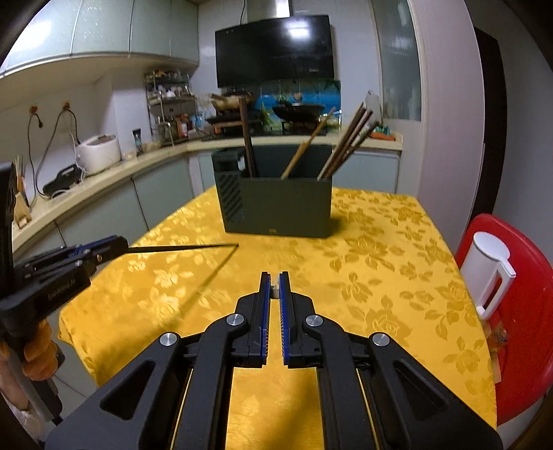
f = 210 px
> Point to a dark green utensil holder, then give the depth in metres.
277,208, 0.378 metres
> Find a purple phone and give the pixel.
No purple phone in view, so I can't say.
> So which is further, the spot at 122,164 or the spot at 127,140?
The spot at 127,140 is deeper.
